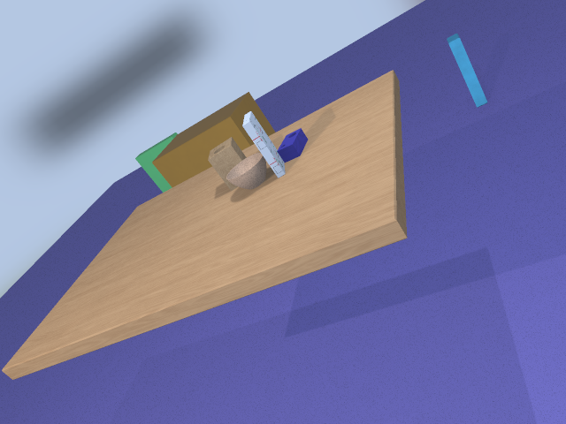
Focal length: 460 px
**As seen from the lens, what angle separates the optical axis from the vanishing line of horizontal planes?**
22 deg

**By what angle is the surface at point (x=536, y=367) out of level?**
0 deg

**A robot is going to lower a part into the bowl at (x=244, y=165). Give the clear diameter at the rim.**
8 centimetres

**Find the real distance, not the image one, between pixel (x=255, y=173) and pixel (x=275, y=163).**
4 centimetres

